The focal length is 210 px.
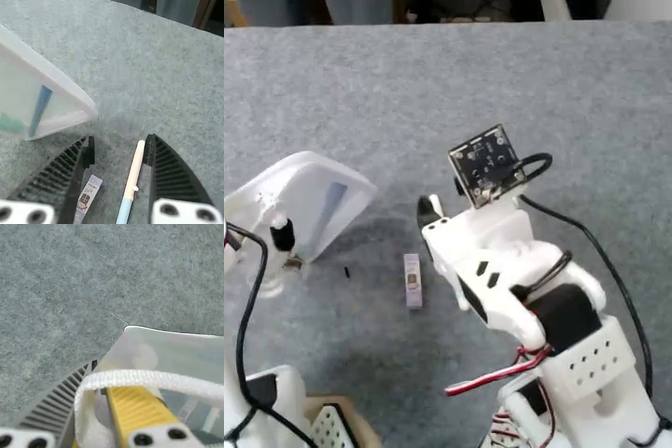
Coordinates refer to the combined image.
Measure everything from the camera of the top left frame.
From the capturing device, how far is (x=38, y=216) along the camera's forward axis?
0.075m

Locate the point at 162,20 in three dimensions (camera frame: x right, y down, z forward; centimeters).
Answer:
(9.6, -17.4, 40.3)

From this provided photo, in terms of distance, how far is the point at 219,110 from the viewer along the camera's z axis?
0.302 m

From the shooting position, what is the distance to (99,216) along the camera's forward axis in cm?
24.0

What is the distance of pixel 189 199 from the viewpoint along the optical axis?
0.083 metres

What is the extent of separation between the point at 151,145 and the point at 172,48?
289mm

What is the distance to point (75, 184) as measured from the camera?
0.103 metres

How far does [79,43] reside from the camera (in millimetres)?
375

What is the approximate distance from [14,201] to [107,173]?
191mm

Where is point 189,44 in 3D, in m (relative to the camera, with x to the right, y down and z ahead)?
(0.134, -0.117, 0.368)

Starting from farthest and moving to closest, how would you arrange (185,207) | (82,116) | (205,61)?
1. (205,61)
2. (82,116)
3. (185,207)

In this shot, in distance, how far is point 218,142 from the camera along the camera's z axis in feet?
0.914

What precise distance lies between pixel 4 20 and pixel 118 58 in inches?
9.69

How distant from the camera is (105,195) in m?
0.250

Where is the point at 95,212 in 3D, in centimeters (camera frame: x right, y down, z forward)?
(-1.8, 11.4, 24.2)

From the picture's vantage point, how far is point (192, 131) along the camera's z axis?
287mm

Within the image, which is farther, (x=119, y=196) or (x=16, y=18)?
(x=16, y=18)

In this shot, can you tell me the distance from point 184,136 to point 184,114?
33mm

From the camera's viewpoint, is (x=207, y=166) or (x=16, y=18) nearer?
(x=207, y=166)

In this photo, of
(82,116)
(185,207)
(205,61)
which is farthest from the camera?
(205,61)

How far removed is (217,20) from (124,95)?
1.268m

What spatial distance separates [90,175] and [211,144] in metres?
0.160

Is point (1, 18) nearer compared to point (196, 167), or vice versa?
point (196, 167)
